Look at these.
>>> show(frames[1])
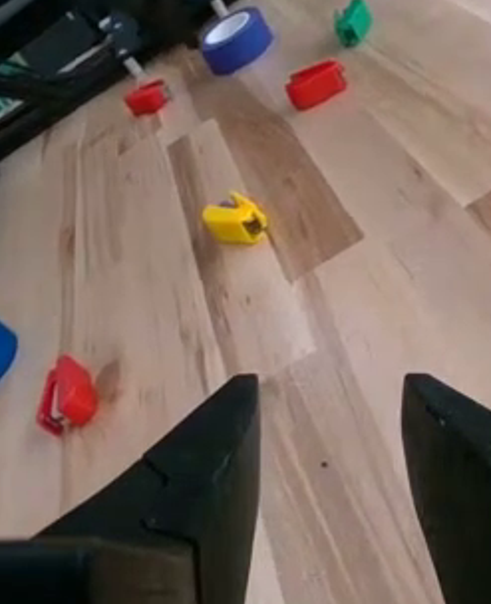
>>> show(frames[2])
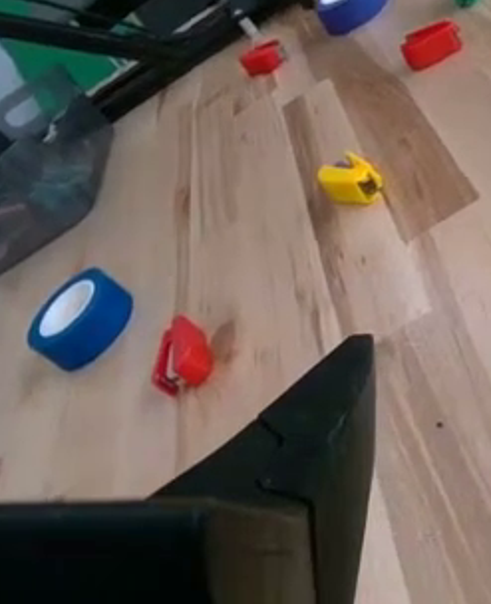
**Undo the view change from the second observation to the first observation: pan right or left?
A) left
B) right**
A) left

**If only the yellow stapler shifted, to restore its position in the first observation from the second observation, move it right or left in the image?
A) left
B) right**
A) left

